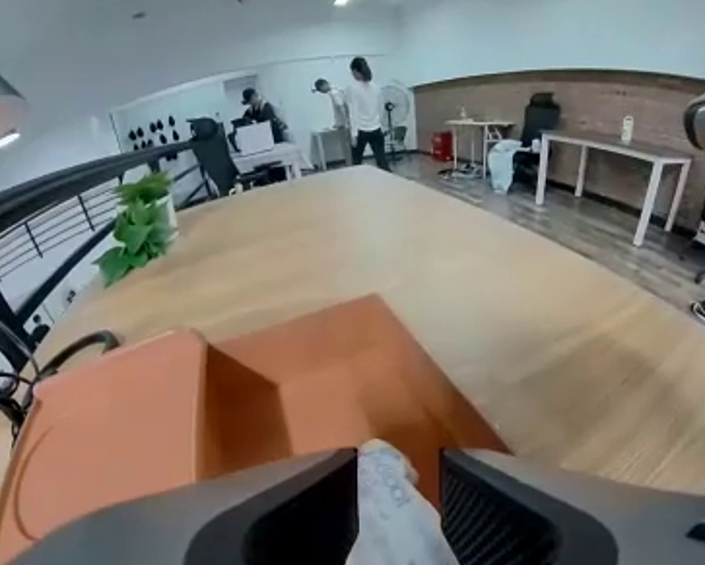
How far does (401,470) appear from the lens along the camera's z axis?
5.24 inches

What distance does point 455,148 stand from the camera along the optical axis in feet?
14.519

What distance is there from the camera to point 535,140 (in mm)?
2900

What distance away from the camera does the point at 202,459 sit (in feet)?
0.393

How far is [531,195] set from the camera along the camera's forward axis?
3.009 metres

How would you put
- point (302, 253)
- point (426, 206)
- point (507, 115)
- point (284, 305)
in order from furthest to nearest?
point (507, 115) → point (426, 206) → point (302, 253) → point (284, 305)

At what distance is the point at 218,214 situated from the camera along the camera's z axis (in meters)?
0.793

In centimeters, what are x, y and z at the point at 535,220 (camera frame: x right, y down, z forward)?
(166.3, -61.1, 237.2)

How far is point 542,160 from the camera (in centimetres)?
248.2

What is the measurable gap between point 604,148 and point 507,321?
2.763 m

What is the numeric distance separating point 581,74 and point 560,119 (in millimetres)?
589

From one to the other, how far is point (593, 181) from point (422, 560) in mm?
3892

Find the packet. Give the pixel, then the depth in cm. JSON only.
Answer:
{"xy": [387, 554], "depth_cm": 9.3}

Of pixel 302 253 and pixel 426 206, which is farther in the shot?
pixel 426 206

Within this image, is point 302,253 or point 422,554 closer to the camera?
point 422,554

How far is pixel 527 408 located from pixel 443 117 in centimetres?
558.3

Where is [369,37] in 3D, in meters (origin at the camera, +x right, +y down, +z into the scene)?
(0.140, -4.576, 4.711)

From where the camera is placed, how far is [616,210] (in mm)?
2390

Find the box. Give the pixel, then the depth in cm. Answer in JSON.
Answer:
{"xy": [311, 381], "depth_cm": 22.0}
